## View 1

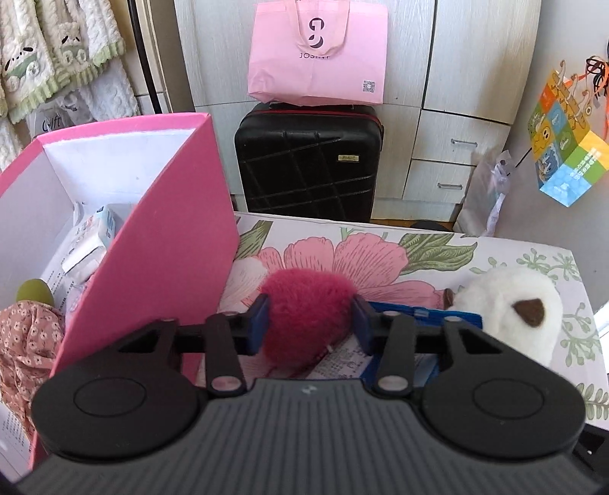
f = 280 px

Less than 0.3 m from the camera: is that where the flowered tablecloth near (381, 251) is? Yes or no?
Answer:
yes
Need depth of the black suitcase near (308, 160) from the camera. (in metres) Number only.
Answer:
0.639
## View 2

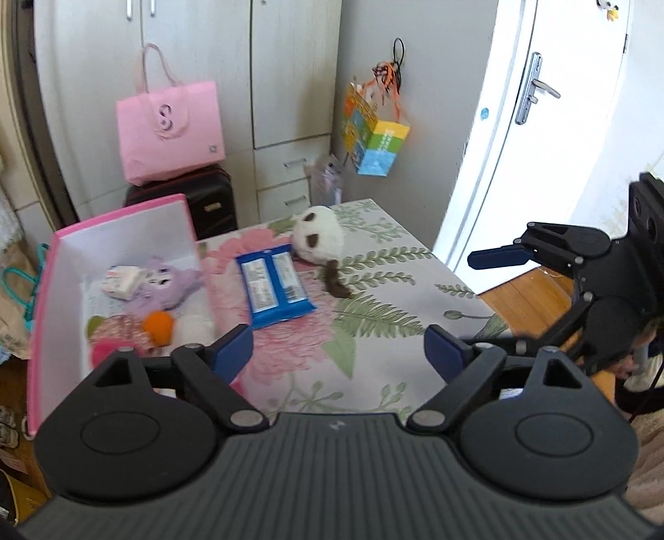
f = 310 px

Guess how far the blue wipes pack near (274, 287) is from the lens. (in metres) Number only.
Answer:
0.386
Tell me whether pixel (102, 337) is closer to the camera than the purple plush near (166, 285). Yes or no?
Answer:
yes
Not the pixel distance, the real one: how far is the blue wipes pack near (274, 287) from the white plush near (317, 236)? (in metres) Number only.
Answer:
0.088
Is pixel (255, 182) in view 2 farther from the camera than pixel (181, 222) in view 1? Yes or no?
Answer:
yes
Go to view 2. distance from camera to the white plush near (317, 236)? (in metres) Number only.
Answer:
0.414
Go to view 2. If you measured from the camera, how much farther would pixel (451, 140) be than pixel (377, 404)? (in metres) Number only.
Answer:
0.417
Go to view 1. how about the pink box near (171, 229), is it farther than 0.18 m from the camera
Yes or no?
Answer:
no
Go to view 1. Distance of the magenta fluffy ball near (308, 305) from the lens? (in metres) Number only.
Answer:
0.130
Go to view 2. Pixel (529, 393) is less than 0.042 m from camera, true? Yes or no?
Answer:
no
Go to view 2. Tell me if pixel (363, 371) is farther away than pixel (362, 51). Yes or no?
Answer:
no
